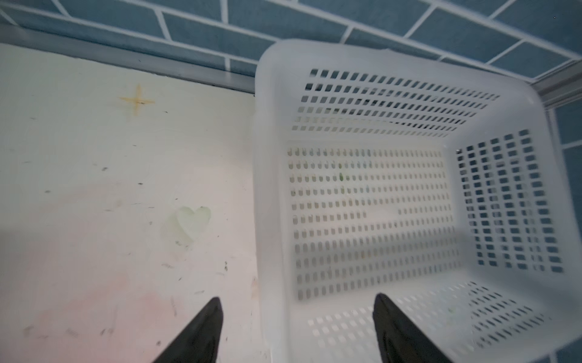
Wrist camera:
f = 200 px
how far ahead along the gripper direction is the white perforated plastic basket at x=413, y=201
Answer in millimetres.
About 203 mm
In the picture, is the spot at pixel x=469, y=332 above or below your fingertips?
Below
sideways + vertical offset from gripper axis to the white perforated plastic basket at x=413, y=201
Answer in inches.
7.2 in right, then 2.7 in down
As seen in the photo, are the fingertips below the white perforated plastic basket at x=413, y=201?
Yes
